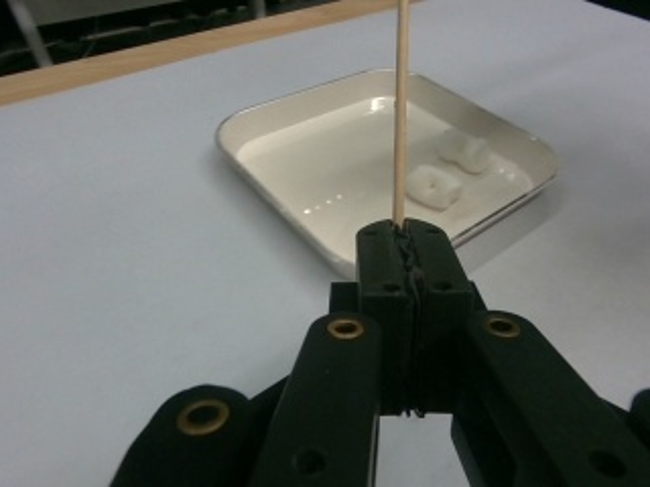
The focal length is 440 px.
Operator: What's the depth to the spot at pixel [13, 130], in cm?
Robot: 28.7 cm or so.
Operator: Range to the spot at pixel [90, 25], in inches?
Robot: Roughly 67.6 in.
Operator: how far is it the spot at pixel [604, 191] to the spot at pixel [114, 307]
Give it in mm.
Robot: Close to 259 mm.
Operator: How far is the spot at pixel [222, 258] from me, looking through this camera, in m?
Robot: It's about 0.209 m away.
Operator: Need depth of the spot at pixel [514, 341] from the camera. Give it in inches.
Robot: Roughly 2.6 in.
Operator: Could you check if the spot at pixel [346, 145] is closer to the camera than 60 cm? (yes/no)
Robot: yes
